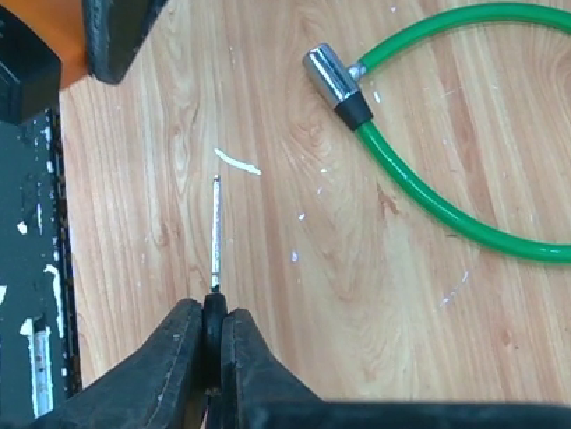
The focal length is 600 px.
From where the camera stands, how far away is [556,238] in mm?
405

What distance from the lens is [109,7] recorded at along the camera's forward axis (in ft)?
0.51

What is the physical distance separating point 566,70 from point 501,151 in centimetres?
8.2

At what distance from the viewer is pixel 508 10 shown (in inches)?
17.33

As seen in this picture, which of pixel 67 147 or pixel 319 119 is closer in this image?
pixel 67 147

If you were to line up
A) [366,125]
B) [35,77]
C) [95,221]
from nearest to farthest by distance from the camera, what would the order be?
1. [35,77]
2. [95,221]
3. [366,125]

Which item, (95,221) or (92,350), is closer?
(92,350)

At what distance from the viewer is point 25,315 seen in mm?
347

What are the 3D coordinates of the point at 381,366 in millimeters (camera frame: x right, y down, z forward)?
(58, 93, 366)

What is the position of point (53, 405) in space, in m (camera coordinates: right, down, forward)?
(-0.136, 0.112, 0.335)

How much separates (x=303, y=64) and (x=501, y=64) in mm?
144

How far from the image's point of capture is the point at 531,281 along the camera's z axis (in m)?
0.39

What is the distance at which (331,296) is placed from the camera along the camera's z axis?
374 millimetres

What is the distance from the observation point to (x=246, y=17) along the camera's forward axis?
423 mm

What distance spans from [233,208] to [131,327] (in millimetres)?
98

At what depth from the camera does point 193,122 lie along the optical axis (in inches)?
15.59

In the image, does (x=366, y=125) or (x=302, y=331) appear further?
(x=366, y=125)

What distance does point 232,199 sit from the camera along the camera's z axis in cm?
38.4

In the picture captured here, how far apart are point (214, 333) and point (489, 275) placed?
295 millimetres

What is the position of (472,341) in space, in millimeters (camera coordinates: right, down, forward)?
(115, 79, 378)

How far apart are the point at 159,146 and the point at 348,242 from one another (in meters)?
0.14

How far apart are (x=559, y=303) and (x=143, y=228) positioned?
0.27m

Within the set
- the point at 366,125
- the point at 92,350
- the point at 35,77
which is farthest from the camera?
the point at 366,125
